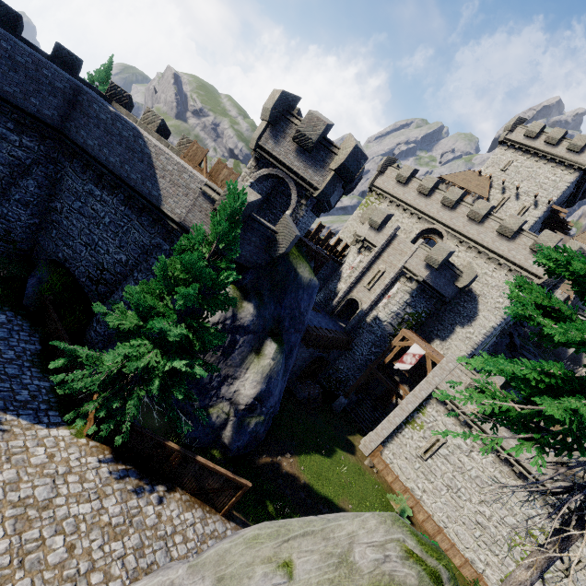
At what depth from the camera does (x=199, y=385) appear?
49.5 ft

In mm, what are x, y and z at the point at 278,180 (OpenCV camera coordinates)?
(-1096, -8639, 22490)

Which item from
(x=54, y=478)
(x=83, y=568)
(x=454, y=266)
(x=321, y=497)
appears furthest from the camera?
(x=454, y=266)

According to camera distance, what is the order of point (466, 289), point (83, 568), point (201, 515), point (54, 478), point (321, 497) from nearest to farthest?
point (83, 568), point (54, 478), point (201, 515), point (321, 497), point (466, 289)

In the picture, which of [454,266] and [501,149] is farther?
[501,149]

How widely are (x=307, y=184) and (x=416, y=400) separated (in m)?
18.0

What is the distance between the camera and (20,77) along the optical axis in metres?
14.1

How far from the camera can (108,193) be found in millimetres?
16085

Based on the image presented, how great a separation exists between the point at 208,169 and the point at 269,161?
201 feet

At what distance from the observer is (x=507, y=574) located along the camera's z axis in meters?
18.8

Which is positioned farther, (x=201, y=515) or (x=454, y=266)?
(x=454, y=266)

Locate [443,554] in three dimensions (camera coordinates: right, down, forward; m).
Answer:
(2.98, 5.16, 5.84)

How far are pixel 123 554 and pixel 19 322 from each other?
39.0 ft

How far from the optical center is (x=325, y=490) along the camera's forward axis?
1819 centimetres

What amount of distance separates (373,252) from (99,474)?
85.9ft

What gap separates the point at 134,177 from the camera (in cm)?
1534

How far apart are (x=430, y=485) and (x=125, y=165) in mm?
28939

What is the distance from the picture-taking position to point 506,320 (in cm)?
2652

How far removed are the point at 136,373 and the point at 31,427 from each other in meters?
3.29

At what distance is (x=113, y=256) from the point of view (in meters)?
16.8

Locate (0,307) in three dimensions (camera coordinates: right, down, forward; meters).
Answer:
(-14.13, 0.67, 14.24)

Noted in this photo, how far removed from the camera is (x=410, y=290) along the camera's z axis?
89.5 ft

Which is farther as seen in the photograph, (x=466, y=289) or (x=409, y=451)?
(x=466, y=289)
